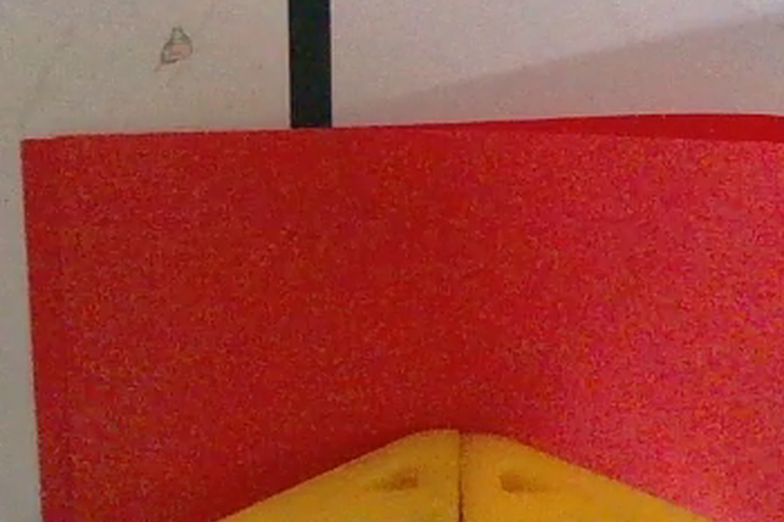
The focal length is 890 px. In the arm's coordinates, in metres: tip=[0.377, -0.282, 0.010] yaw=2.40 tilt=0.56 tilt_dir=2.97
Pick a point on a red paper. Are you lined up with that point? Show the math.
Red paper: at (693, 305)
Spot straight below the gripper: (446, 474)
Gap right in the image ~ 0.023 m
Gap up in the image ~ 0.018 m
Image right, in the arm's axes = (cos(yaw), sin(yaw)) = (cos(2.40), sin(2.40)) = (-0.737, 0.675)
Image up, in the arm's axes = (-sin(yaw), cos(yaw)) = (-0.675, -0.737)
Move = gap right * image right + gap up * image up = 0.023 * (-0.737, 0.675) + 0.018 * (-0.675, -0.737) = (-0.029, 0.002) m
Goal = tip + move = (0.377, -0.282) + (-0.029, 0.002) = (0.348, -0.280) m
Length of the move = sqrt((-0.029)**2 + 0.002**2) = 0.029 m
Lined up (within 0.02 m)? 0.029 >= 0.02, so no
